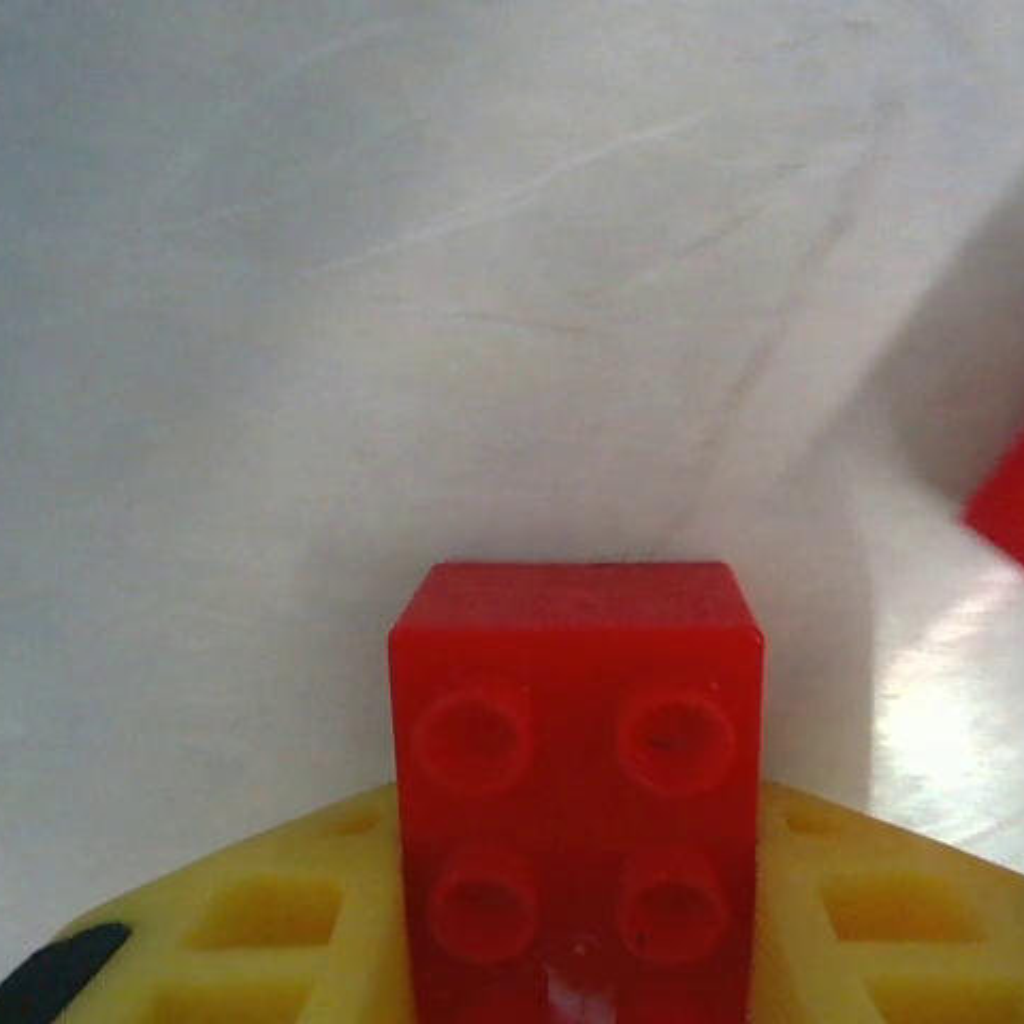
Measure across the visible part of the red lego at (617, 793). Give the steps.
Physical size: about 3.0 cm
Opposite edges: (400, 793), (756, 793)
Apparent size = 756 - 400 = 356 px
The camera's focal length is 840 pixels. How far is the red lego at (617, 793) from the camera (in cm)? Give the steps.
Depth = focal length * physical size / apparent size = 840 * 3.0 / 356 = 7.1 cm
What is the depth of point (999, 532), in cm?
7.4
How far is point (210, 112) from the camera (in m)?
0.079
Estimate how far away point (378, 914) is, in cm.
6.5
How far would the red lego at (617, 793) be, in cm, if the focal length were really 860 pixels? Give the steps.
Depth = focal length * physical size / apparent size = 860 * 3.0 / 356 = 7.2 cm
